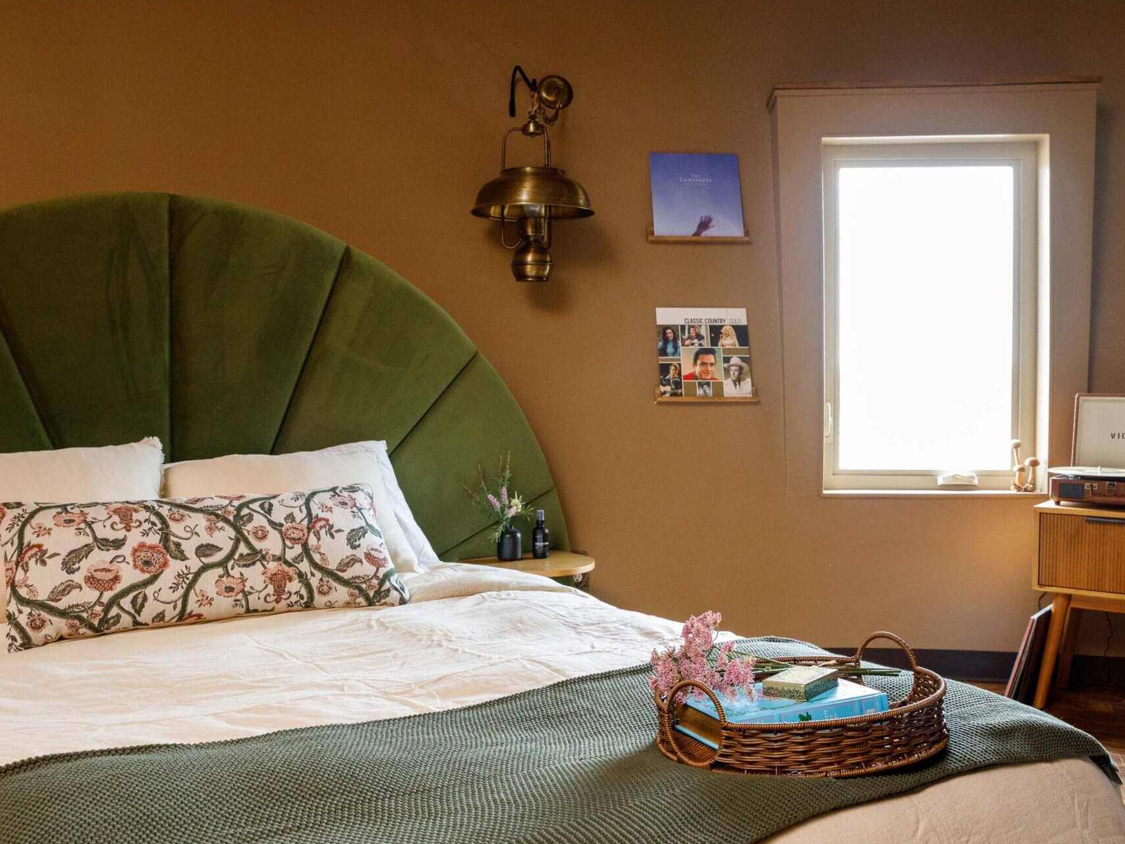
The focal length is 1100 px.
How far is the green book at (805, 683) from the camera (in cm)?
159.8
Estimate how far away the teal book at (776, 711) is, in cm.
154.7
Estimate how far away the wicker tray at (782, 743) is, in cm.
147.7
